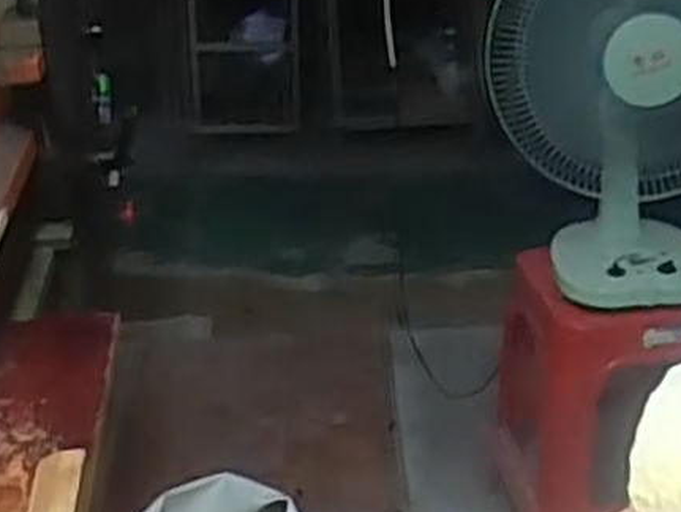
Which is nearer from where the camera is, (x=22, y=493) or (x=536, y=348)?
(x=22, y=493)

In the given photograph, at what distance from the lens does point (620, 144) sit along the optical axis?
151.5 cm

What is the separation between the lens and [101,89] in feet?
4.045

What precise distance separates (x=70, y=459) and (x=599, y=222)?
1018 millimetres

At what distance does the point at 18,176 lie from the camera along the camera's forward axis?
95.9cm

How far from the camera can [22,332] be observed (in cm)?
91.8

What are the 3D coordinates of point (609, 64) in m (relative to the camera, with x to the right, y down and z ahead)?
(0.334, -0.239, 1.352)

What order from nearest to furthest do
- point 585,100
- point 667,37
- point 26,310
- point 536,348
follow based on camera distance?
point 26,310 → point 667,37 → point 585,100 → point 536,348

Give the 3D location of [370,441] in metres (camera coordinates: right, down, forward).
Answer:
(0.061, 0.374, 2.216)

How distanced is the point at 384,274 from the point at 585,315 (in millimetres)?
969

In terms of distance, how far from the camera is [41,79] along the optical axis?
1.012 m

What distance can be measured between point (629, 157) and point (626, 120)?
0.190 ft

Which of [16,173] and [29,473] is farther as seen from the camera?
[16,173]

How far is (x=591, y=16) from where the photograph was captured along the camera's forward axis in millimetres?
1385

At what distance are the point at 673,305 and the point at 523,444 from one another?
486 millimetres

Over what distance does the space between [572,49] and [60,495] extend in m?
0.955

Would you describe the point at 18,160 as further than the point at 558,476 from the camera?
No

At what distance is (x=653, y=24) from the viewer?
133.3 centimetres

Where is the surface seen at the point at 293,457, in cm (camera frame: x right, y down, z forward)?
(-9.1, 39.0, 213.3)

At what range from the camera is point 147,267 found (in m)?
2.422

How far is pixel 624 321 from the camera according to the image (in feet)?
5.089

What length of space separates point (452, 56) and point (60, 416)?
2166 mm

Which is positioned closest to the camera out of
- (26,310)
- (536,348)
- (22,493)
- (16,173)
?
(22,493)
